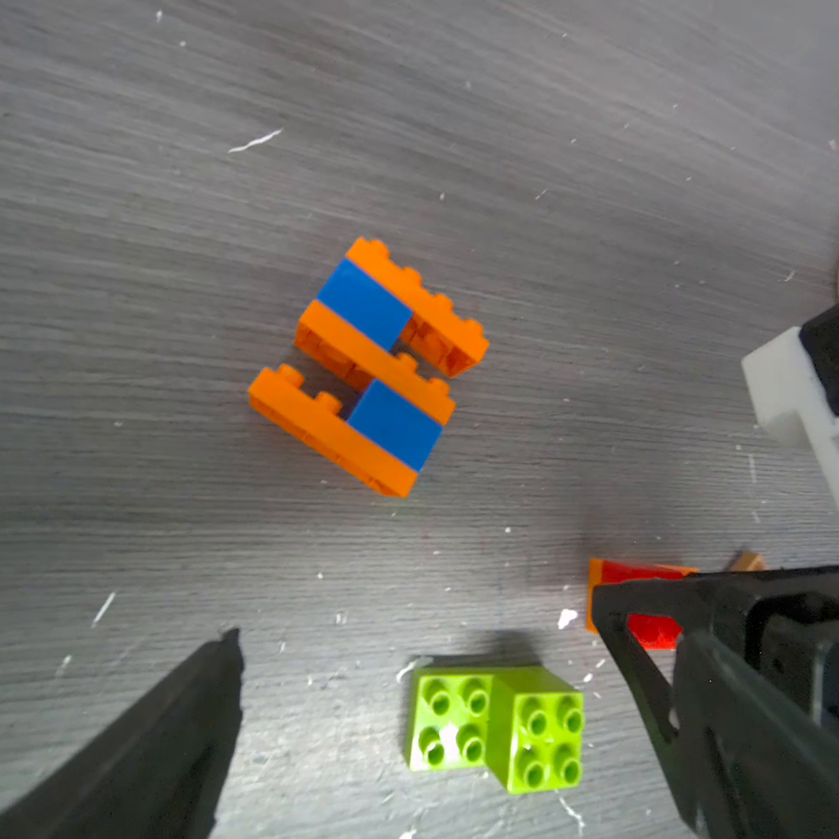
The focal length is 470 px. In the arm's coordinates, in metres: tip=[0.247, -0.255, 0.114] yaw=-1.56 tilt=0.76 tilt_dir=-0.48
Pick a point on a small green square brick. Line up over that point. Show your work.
Small green square brick: at (449, 703)
Spot straight below the gripper: (342, 590)
Gap right in the image ≈ 0.041 m
Gap up in the image ≈ -0.040 m
Image right, in the arm's axes = (cos(yaw), sin(yaw)) = (cos(-1.56), sin(-1.56)) = (0.011, -1.000)
Image up, in the arm's axes = (-sin(yaw), cos(yaw)) = (1.000, 0.011)
Move = gap right * image right + gap up * image up = 0.041 * (0.011, -1.000) + (-0.040) * (1.000, 0.011) = (-0.040, -0.041) m
New position = tip + move = (0.247, -0.255) + (-0.040, -0.041) = (0.207, -0.296) m
Distance to move = sqrt((-0.040)^2 + (-0.041)^2) = 0.057 m
Already lined up (within 0.02 m)? 0.057 >= 0.02, so no
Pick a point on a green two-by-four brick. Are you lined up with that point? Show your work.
Green two-by-four brick: at (501, 718)
Spot straight below the gripper: (342, 590)
Gap right in the image ≈ 0.059 m
Gap up in the image ≈ -0.047 m
Image right, in the arm's axes = (cos(yaw), sin(yaw)) = (cos(-1.56), sin(-1.56)) = (0.011, -1.000)
Image up, in the arm's axes = (-sin(yaw), cos(yaw)) = (1.000, 0.011)
Move = gap right * image right + gap up * image up = 0.059 * (0.011, -1.000) + (-0.047) * (1.000, 0.011) = (-0.046, -0.060) m
New position = tip + move = (0.247, -0.255) + (-0.046, -0.060) = (0.201, -0.315) m
Distance to move = sqrt((-0.046)^2 + (-0.060)^2) = 0.076 m
Lined up (within 0.02 m)? 0.076 >= 0.02, so no
